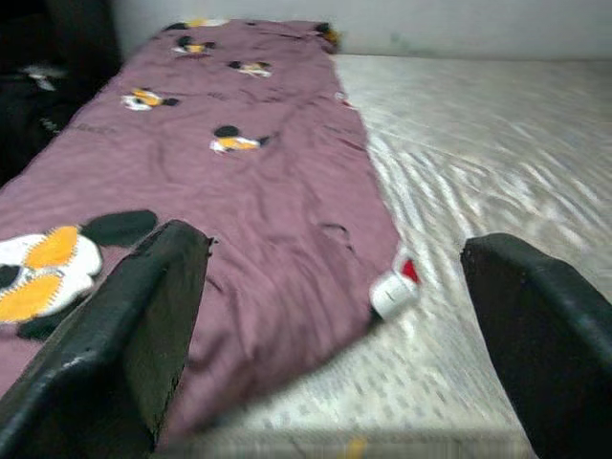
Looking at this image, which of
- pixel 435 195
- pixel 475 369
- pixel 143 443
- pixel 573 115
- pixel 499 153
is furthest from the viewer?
pixel 573 115

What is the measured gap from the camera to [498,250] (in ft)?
0.280

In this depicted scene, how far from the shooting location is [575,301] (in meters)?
0.064

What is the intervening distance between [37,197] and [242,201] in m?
0.327

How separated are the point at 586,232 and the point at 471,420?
1.341 feet

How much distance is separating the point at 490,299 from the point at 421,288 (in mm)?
436

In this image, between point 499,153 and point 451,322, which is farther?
point 499,153

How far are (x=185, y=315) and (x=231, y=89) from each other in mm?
1007

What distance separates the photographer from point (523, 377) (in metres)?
0.076

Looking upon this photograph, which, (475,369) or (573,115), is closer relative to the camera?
(475,369)

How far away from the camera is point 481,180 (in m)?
0.731

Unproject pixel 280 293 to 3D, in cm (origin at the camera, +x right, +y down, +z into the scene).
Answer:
(-2.6, 6.8, 39.0)

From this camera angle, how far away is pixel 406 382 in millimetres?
401

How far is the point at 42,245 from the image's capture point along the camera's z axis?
515 mm

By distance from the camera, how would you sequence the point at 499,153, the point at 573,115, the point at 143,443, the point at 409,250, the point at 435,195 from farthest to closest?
the point at 573,115 → the point at 499,153 → the point at 435,195 → the point at 409,250 → the point at 143,443

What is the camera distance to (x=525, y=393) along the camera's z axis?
0.248ft

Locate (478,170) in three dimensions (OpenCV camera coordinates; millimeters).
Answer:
(334, -104, 761)

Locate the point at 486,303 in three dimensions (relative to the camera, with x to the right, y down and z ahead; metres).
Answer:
(0.042, 0.019, 0.091)

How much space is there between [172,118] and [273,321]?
667mm

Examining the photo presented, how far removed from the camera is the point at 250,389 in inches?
13.73

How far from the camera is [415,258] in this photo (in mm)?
549

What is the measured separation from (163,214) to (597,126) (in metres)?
1.033

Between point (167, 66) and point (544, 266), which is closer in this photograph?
point (544, 266)
